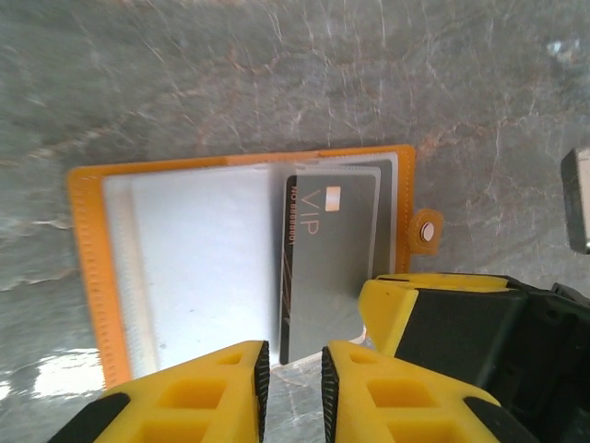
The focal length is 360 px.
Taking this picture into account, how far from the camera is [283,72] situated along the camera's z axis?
0.516 feet

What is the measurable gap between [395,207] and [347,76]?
7.3 centimetres

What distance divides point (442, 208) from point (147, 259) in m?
0.17

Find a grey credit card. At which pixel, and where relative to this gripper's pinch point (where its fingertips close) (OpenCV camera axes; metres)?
(327, 268), offset (0.017, -0.013, 0.080)

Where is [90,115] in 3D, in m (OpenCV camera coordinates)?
(-0.071, -0.038, 0.129)

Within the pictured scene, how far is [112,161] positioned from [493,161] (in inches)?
8.58

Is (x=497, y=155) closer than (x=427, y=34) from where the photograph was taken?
No

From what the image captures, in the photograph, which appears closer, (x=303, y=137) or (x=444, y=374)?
(x=444, y=374)

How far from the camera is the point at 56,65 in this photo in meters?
0.12

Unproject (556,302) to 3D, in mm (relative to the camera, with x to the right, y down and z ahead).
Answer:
(93, 28, 125)

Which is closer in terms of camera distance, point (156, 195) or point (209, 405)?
point (209, 405)

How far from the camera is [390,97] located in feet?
0.60

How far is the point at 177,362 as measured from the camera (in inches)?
5.87

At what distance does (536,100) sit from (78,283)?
0.924 ft

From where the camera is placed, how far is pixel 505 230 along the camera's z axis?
0.25m

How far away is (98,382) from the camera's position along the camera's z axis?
146 millimetres

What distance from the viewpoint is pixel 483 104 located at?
0.708ft

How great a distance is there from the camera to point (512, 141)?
0.23 metres
